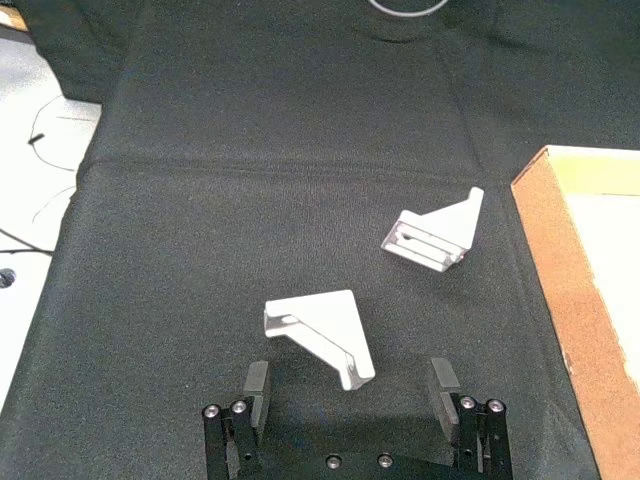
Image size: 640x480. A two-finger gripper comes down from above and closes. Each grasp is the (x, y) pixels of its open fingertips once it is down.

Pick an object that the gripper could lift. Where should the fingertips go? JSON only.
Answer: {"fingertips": [[360, 216], [482, 271]]}

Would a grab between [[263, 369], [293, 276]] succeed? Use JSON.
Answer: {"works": true}

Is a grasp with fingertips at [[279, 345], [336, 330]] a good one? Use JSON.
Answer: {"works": false, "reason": "too_narrow"}

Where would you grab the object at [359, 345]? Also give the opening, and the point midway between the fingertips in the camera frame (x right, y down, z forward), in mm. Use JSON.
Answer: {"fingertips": [[245, 311], [378, 394]], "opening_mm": 75, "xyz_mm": [-4, 53, 189]}

